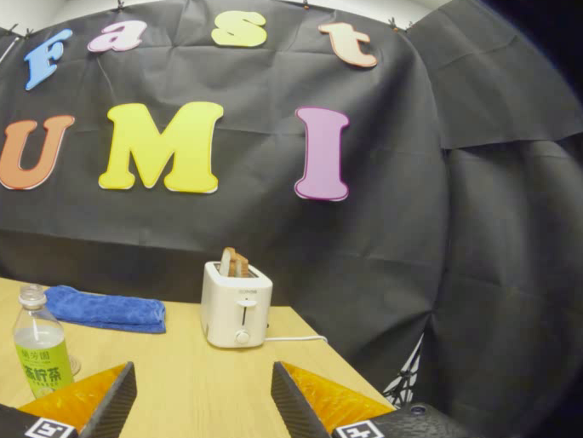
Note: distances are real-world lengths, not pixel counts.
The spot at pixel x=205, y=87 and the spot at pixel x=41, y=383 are 917 millimeters apart.
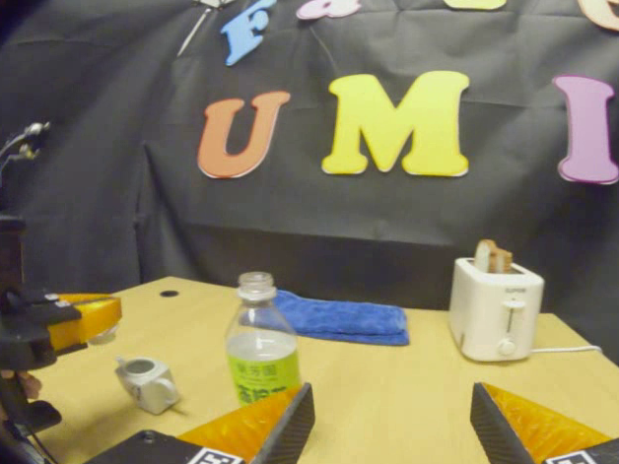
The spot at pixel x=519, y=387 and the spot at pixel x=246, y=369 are 373 millimeters apart.
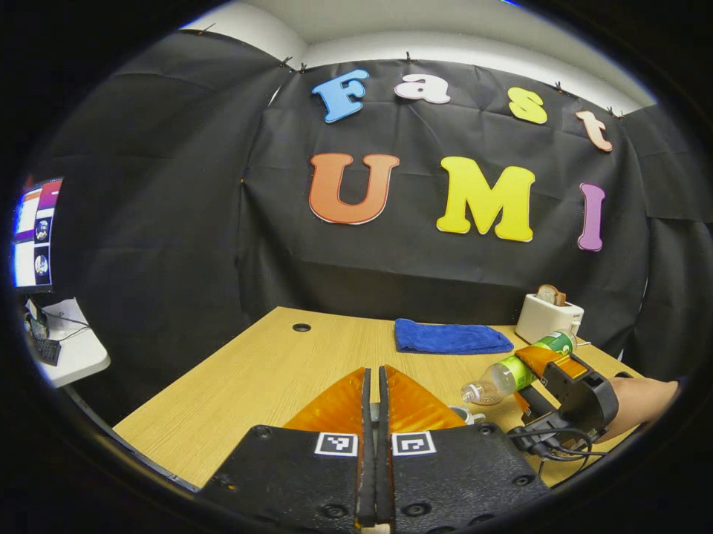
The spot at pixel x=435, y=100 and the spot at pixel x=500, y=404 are 1129 millimeters apart.
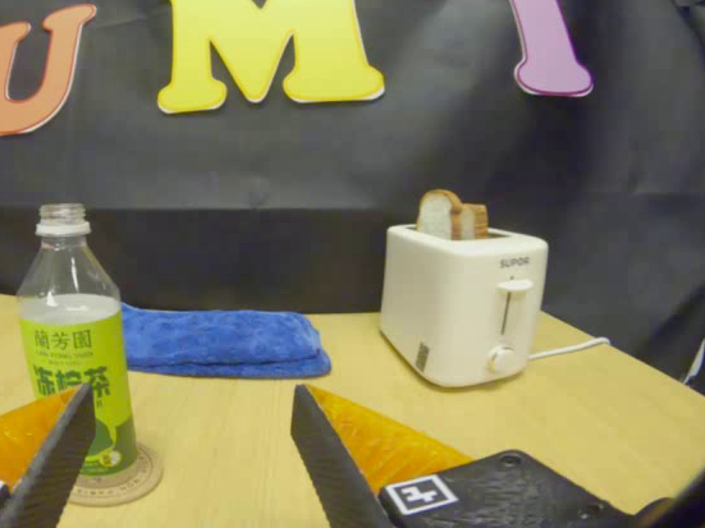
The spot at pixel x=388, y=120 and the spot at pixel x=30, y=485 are 607 millimeters apart.
